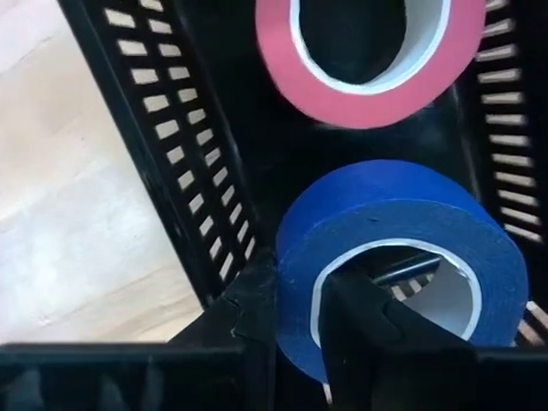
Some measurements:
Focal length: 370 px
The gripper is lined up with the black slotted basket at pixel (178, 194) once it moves 0.03 meters left and 0.03 meters up.
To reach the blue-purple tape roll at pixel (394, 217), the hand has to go right.
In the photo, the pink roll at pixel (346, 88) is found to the right of the gripper.
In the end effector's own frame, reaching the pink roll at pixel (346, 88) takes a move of 0.01 meters right, 0.05 meters up and 0.01 meters forward.
